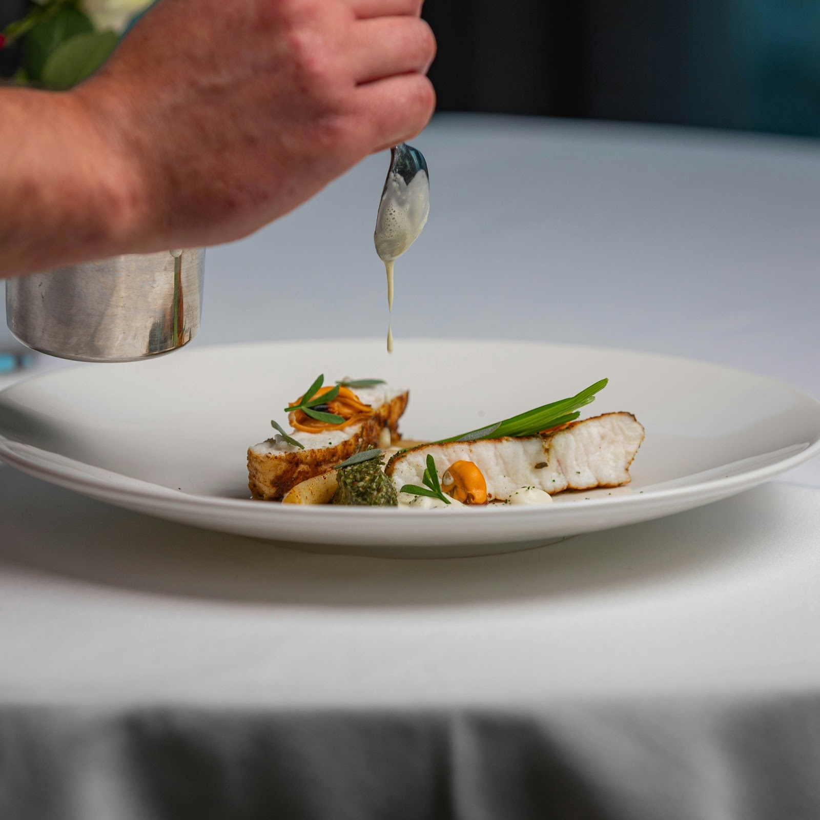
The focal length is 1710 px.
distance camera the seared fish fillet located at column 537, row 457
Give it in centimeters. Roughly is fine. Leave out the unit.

61

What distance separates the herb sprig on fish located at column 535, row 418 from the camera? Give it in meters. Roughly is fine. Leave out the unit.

0.61

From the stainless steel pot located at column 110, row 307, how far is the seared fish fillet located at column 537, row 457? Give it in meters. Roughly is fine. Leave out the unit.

0.16

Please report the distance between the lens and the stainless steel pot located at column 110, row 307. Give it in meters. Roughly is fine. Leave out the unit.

0.60

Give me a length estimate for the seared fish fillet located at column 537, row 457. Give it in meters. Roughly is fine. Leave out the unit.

0.09

